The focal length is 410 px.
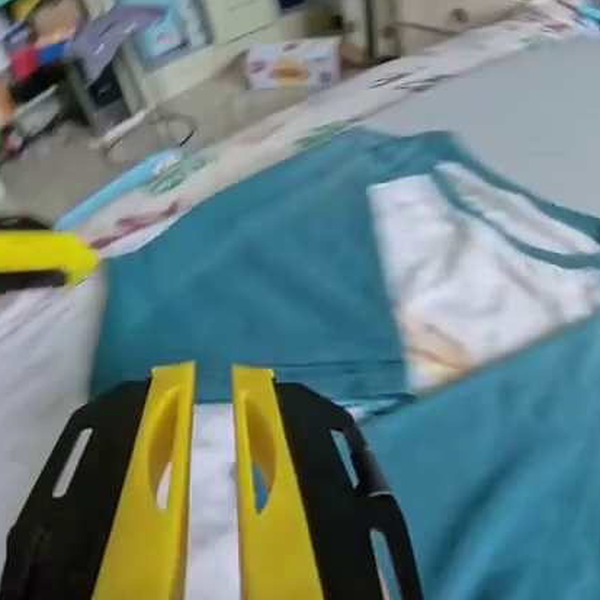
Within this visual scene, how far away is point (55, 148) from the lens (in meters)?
1.883

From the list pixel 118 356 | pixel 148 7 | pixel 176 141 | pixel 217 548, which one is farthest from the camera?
pixel 176 141

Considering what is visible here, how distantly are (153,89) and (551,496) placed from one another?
2179mm

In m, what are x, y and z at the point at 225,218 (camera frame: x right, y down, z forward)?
(-0.065, -0.074, 0.366)

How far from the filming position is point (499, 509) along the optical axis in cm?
19.1

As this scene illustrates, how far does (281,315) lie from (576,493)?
0.219 metres

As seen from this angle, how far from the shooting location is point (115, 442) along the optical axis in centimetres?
7.8

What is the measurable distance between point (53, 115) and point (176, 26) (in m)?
0.887

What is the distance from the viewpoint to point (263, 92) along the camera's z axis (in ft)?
5.985

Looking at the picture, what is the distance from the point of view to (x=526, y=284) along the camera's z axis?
28.9 centimetres

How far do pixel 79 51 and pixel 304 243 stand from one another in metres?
1.398

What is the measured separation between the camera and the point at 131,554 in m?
0.056

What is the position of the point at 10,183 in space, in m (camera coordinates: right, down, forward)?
(-1.445, -0.668, 1.748)

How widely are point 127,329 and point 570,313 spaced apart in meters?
0.329

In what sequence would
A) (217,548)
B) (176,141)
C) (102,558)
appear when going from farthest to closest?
(176,141) → (217,548) → (102,558)

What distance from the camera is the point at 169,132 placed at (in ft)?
5.622

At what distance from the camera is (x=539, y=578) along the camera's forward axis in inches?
6.46

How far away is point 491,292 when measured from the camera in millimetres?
288

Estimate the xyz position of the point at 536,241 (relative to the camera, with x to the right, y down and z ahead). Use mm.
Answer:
(195, -53, 316)

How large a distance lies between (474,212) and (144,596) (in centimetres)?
36.1

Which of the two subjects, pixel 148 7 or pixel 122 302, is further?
pixel 148 7

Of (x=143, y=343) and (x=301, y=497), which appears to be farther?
(x=143, y=343)
